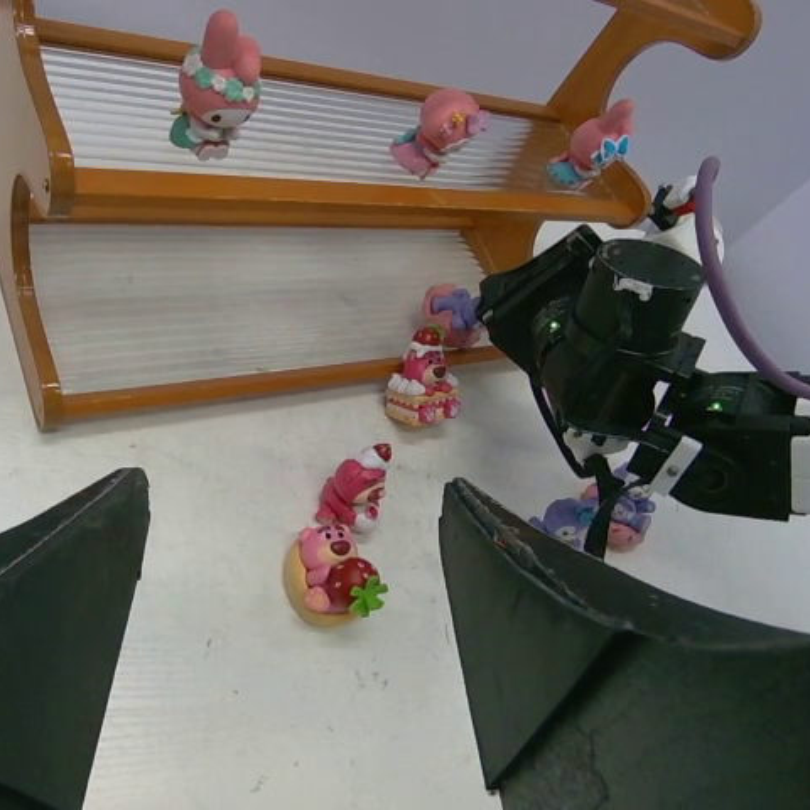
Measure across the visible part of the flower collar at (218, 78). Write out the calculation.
Physical size ≈ 3.8 cm
Edge pixels: (184, 59), (254, 98)
Apparent size = √((254 − 184)² + (98 − 59)²) = 80 px
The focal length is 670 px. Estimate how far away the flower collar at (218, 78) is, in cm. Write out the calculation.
Distance from the camera = focal length × physical size / apparent size = 670 × 3.8 / 80 = 31.8 cm
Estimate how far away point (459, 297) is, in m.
0.58
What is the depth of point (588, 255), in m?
0.44
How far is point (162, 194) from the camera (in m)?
0.34
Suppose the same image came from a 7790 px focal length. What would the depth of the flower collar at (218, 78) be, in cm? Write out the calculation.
Distance from the camera = focal length × physical size / apparent size = 7790 × 3.8 / 80 = 370.0 cm
